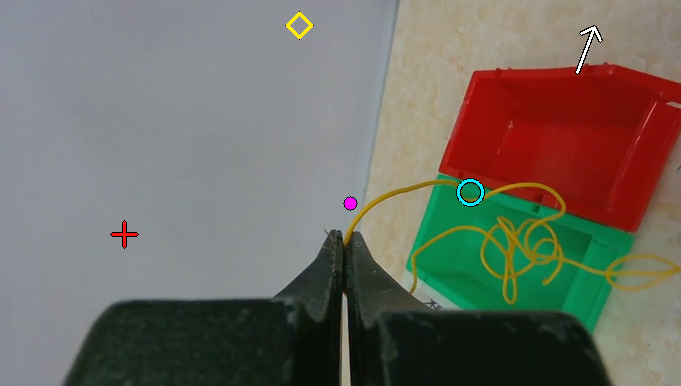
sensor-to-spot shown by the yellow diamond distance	0.59 meters
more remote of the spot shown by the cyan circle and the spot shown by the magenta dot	The spot shown by the magenta dot
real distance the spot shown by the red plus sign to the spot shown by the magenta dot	0.37 meters
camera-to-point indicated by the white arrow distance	0.36 meters
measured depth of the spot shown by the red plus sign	0.47 meters
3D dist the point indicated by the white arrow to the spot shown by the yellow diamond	0.43 meters
